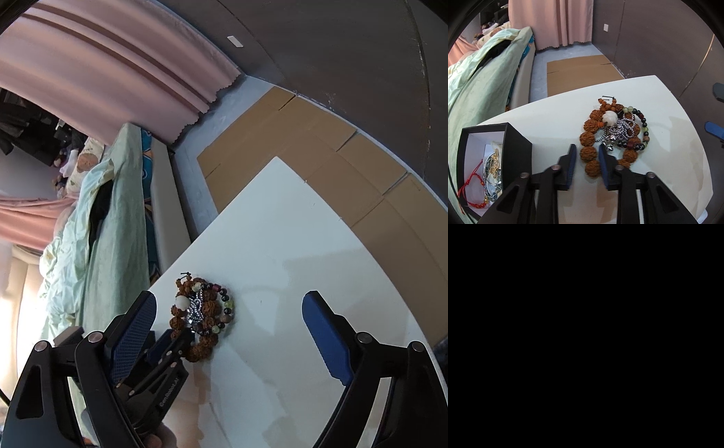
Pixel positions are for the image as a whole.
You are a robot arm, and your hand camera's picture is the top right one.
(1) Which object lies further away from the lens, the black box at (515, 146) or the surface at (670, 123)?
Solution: surface at (670, 123)
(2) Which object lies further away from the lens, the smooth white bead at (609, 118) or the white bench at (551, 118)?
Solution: white bench
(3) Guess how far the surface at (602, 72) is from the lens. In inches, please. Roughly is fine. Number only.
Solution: 36
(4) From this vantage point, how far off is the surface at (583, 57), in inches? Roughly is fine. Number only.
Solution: 41
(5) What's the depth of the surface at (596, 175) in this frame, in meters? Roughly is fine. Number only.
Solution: 0.11
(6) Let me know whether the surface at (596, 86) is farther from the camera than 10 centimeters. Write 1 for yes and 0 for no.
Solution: 1
